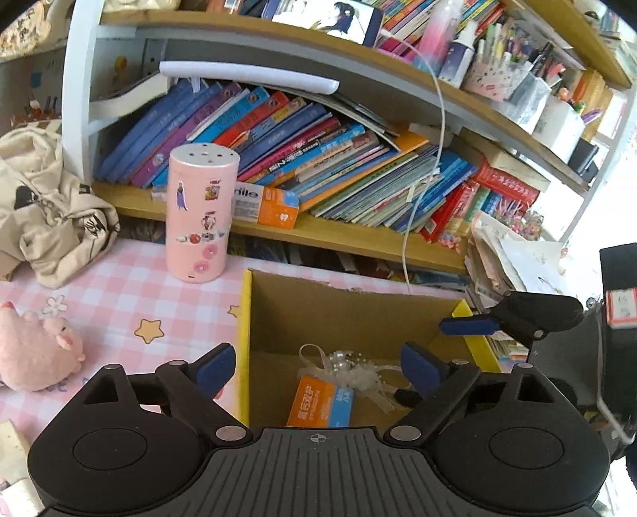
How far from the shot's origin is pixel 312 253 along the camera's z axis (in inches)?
24.50

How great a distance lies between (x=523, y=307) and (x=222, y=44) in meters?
0.632

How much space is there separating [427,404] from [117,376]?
9.4cm

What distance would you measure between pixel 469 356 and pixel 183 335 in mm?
318

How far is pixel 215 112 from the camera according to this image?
1.222 ft

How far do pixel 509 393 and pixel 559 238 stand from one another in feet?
2.256

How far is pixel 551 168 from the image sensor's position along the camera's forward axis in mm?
454

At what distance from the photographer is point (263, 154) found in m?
0.431

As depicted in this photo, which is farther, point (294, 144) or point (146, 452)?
point (294, 144)

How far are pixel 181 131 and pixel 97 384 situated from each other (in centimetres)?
43.0

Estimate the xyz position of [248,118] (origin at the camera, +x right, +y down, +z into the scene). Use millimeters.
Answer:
(-106, -235, 394)

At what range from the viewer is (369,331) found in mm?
317

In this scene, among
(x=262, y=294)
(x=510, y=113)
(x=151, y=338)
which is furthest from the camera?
(x=510, y=113)

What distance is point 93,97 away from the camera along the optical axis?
0.893 feet

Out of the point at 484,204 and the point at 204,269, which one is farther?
the point at 484,204

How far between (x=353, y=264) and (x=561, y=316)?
47.5 cm

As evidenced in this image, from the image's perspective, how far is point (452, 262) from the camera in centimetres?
55.6

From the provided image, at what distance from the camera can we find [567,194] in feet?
1.613

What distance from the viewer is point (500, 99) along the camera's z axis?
31.7cm

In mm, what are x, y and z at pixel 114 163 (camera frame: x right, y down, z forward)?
(-347, -189, 391)

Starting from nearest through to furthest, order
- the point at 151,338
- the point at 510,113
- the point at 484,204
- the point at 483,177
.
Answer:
the point at 151,338 → the point at 510,113 → the point at 483,177 → the point at 484,204

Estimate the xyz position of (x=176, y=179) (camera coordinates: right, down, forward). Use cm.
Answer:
(-15.5, -10.3, 28.4)

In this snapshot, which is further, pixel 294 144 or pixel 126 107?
pixel 294 144
